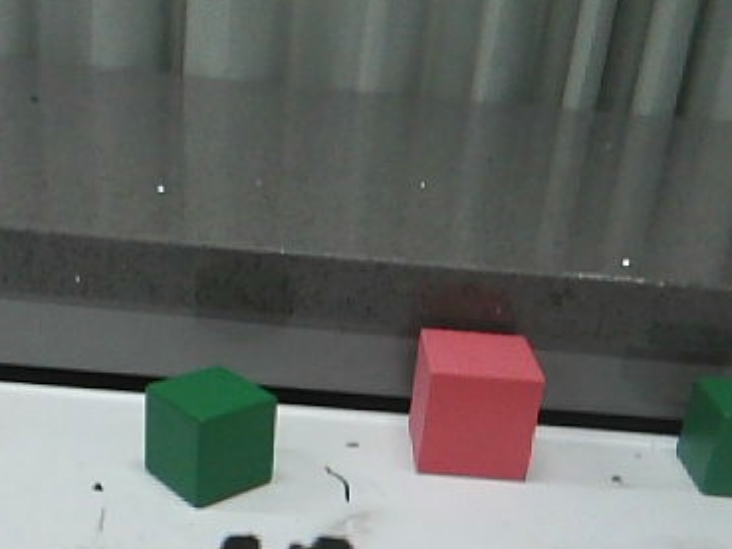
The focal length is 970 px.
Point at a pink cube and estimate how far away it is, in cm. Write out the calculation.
Position in the image: (479, 381)
Opposite edges: (471, 474), (482, 334)
Apparent size = √((482 - 471)² + (474 - 334)²) = 140 px
Real size ≈ 7.9 cm
Distance from the camera = focal length × real size / apparent size = 970 × 7.9 / 140 = 54.7 cm
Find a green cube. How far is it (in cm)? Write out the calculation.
Position in the image: (209, 419)
Opposite edges: (210, 369), (210, 504)
Apparent size = 504 - 369 = 135 px
Real size ≈ 6.9 cm
Distance from the camera = focal length × real size / apparent size = 970 × 6.9 / 135 = 49.6 cm
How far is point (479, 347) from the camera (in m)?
0.54
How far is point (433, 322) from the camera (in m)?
0.57
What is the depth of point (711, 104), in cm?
111.2
